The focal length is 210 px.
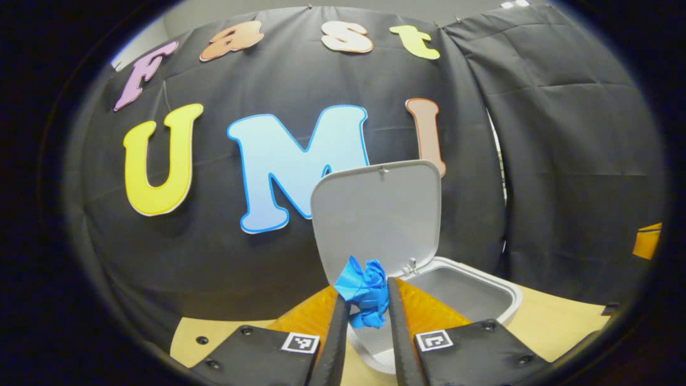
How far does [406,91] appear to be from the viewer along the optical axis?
1.878 ft

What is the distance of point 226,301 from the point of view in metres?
0.439

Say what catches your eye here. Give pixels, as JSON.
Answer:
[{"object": "blue crumpled paper", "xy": [360, 282]}, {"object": "grey desktop bin", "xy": [466, 287]}]

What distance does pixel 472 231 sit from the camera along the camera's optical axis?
57.5 cm

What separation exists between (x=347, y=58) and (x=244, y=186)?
536 millimetres

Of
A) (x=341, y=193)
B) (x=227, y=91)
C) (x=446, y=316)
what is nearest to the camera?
(x=446, y=316)

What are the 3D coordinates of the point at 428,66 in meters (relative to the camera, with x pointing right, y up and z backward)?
(0.325, 0.578, -0.605)

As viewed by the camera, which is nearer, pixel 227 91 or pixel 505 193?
pixel 227 91

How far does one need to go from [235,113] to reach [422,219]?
1.725ft

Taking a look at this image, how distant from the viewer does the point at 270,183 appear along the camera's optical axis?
18.08 inches

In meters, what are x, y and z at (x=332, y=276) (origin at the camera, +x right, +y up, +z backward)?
(-0.017, -0.129, -0.254)

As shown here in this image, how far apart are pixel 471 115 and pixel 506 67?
422mm

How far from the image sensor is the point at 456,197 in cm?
56.5

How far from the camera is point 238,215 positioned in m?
0.452

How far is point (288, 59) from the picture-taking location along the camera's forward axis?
475 mm

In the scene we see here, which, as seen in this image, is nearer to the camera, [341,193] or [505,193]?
[341,193]

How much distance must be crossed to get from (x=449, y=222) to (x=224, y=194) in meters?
0.638

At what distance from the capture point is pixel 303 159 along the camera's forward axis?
18.80 inches
